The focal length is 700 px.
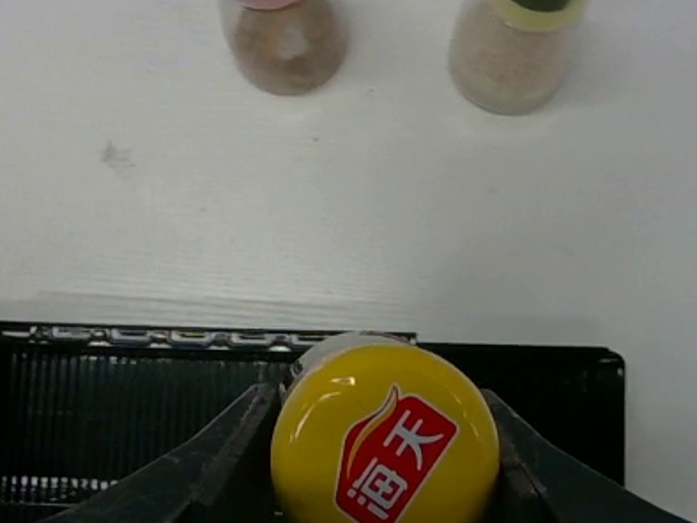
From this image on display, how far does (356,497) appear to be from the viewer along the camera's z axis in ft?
0.312

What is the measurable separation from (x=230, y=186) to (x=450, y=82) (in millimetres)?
131

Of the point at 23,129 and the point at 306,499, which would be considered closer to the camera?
the point at 306,499

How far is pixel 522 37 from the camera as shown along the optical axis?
1.018 feet

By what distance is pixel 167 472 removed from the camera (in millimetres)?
92

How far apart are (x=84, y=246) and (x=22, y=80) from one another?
0.100 meters

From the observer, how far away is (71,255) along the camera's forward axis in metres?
0.371

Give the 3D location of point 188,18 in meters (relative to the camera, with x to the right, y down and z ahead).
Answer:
(-0.088, -0.133, 0.394)

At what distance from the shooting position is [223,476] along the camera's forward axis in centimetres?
9.2

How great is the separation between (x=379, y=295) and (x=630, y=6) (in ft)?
0.702

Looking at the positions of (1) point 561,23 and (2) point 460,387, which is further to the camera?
(1) point 561,23

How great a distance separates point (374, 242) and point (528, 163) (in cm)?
9.3

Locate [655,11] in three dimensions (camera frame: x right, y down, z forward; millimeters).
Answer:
(170, -138, 387)

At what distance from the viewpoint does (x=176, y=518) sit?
7.5cm

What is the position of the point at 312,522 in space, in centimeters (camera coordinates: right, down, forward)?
(-0.5, 3.3, 8.6)

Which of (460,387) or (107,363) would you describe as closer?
(460,387)

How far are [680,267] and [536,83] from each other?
0.402 ft

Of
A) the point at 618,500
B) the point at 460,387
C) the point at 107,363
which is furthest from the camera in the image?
the point at 107,363

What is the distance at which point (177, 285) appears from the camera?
1.203 ft

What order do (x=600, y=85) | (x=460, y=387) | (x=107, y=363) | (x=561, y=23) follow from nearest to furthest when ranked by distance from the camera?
1. (x=460, y=387)
2. (x=561, y=23)
3. (x=107, y=363)
4. (x=600, y=85)

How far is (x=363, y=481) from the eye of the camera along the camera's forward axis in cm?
9.5

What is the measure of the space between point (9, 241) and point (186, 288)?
98 mm

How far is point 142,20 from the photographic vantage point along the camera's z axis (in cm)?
39.4
